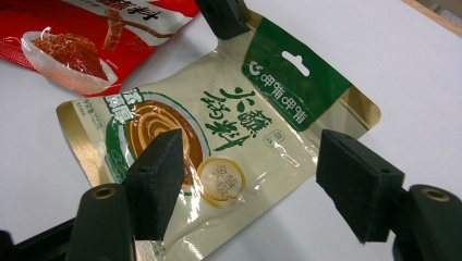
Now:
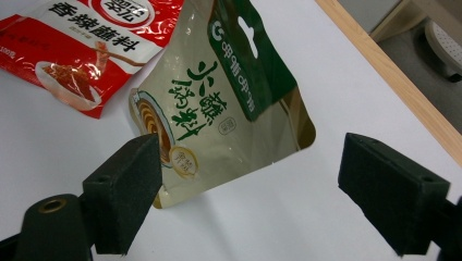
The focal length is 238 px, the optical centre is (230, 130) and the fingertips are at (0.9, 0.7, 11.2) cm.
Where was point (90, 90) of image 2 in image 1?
[101, 65]
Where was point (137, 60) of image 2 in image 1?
[162, 31]
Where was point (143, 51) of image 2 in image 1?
[168, 21]
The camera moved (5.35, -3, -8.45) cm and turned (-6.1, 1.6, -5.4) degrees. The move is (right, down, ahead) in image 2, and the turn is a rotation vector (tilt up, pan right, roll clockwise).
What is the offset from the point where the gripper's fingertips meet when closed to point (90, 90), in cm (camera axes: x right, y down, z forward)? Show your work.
In image 1: (101, 65)
Lens distortion: small
With the camera's turn undone = (101, 65) rotated by (6.1, -1.6, 5.4) degrees = (95, 23)
Parallax in y = 23 - 90 = -67 px
Pixels from centre = 23 - 130 = -107 px
Depth = (focal length * move down - pixels from centre * move ahead) / parallax = (238 * (-3) - (-107) * (-8.45)) / (-67) = (-714 - 904.15) / (-67) = -1618.15 / (-67) = 24.2 cm
Right of the camera = (x - centre x) * depth / focal length = (90 - 230) * 24.2 / 238 = -14.2 cm
Down from the camera = (y - centre y) * depth / focal length = (90 - 130) * 24.2 / 238 = -4.1 cm
From the fingertips = (right, down, depth) - fingertips = (-14.2, -4.1, 24.2) - (0.9, 0.7, 11.2) = (-15.1, -4.8, 13.0) cm
If I closed now, would that point be between the fingertips? no
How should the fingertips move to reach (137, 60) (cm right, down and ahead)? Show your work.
In image 1: (162, 31)
Lens distortion: small
With the camera's turn undone = (162, 31) rotated by (6.1, -1.6, 5.4) degrees = (162, -8)
Parallax in y = -8 - 60 = -68 px
Pixels from centre = -8 - 130 = -138 px
Depth = (focal length * move down - pixels from centre * move ahead) / parallax = (238 * (-3) - (-138) * (-8.45)) / (-68) = (-714 - 1166.1) / (-68) = -1880.1 / (-68) = 27.6 cm
Right of the camera = (x - centre x) * depth / focal length = (137 - 230) * 27.6 / 238 = -10.8 cm
Down from the camera = (y - centre y) * depth / focal length = (60 - 130) * 27.6 / 238 = -8.1 cm
From the fingertips = (right, down, depth) - fingertips = (-10.8, -8.1, 27.6) - (0.9, 0.7, 11.2) = (-11.7, -8.8, 16.4) cm
If I closed now, would that point be between the fingertips? no
